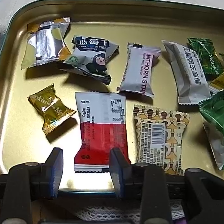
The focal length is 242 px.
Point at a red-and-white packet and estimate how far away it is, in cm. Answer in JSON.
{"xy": [102, 127], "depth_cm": 20.8}
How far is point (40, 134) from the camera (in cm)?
21.8
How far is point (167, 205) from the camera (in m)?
0.069
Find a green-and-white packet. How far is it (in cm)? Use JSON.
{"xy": [221, 122], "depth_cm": 18.7}
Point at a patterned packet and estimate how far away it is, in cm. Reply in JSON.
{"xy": [160, 133], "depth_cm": 19.5}
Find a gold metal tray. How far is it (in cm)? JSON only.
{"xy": [149, 15], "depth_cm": 27.8}
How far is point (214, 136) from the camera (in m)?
0.192
